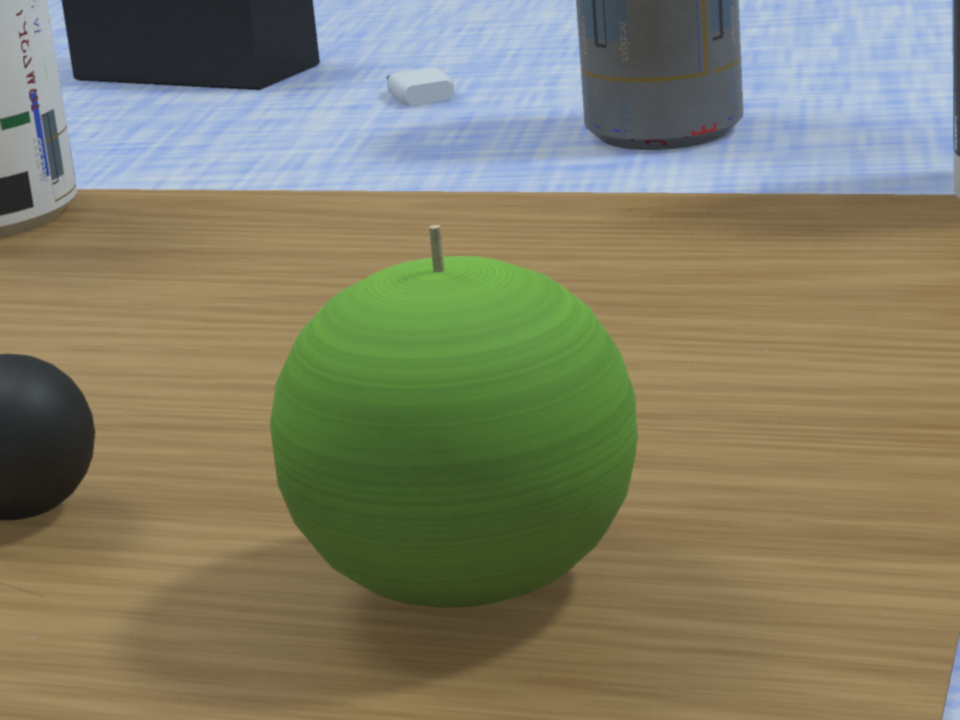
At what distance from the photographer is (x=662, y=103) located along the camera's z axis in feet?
2.704

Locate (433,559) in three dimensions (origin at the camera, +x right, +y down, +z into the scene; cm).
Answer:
(-1.0, 4.2, 44.9)

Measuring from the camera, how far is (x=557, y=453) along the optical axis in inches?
17.54

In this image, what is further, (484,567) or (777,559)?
(777,559)

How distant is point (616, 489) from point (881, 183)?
1.117ft

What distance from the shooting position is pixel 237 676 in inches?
18.13

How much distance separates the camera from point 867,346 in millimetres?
613

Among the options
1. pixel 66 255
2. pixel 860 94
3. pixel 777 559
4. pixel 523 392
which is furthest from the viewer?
pixel 860 94

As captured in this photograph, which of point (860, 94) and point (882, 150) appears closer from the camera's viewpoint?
point (882, 150)

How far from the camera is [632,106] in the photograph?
828 mm

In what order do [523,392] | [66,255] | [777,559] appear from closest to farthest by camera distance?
1. [523,392]
2. [777,559]
3. [66,255]

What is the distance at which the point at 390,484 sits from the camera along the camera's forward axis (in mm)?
442

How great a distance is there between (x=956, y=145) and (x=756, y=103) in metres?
0.169

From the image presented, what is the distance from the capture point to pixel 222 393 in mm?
621

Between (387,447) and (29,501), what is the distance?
0.132m

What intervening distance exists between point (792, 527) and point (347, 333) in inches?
4.88

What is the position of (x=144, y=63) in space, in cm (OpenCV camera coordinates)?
(-16.1, -14.3, 102.0)

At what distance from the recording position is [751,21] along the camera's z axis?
104.3 cm

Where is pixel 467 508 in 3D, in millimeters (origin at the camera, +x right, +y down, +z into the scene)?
(-3, 31, 442)

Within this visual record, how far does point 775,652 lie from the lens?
45.0 cm

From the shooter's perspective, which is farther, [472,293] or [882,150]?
[882,150]

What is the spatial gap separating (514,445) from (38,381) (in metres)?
0.150

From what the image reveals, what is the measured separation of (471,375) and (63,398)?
13.9cm
